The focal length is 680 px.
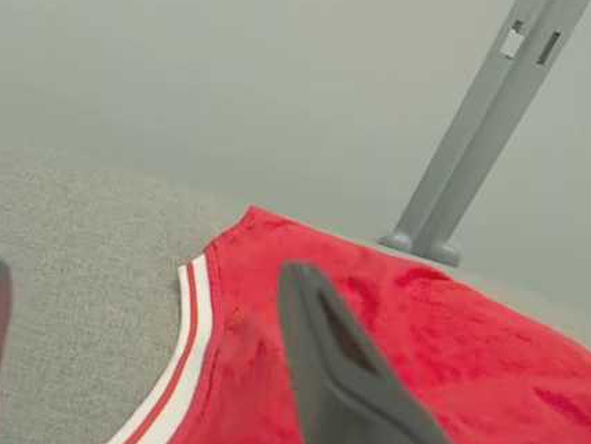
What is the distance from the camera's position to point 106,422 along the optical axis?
239 millimetres

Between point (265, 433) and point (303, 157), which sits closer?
point (265, 433)

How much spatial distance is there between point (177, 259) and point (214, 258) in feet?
0.066

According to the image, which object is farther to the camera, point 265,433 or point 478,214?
point 478,214

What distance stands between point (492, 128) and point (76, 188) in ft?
1.700

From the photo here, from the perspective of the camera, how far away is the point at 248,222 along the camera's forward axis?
15.61 inches

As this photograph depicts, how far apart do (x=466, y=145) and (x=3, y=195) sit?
552mm

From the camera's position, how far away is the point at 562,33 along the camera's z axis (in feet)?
2.387

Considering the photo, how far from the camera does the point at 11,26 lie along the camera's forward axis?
65.1 cm

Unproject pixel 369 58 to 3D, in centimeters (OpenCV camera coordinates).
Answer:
(7.3, -16.7, 73.2)

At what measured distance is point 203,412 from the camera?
256mm

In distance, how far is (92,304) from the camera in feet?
0.964

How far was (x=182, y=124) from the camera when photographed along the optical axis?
0.736m

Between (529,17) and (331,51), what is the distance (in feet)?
0.606

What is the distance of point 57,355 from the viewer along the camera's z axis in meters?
0.257

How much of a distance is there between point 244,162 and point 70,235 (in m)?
0.446

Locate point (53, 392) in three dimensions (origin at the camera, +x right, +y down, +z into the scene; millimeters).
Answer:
(-90, 65, 240)

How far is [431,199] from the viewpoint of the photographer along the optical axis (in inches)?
31.94

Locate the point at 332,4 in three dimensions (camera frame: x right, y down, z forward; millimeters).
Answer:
(34, -214, 696)

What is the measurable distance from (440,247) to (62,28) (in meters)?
0.489
